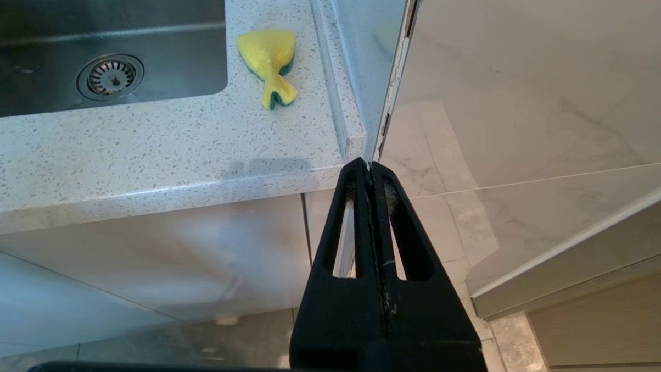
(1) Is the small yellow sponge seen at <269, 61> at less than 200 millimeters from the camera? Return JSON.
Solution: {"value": false}
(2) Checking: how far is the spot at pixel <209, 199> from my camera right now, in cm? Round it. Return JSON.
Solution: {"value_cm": 31}
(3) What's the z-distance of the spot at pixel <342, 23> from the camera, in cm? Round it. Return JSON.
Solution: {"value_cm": 32}
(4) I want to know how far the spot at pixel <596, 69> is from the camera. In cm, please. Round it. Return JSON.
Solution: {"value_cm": 22}
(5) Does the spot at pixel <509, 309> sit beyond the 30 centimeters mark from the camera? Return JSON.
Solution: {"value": true}
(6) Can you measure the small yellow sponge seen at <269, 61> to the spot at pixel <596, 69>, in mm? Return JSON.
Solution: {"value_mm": 257}
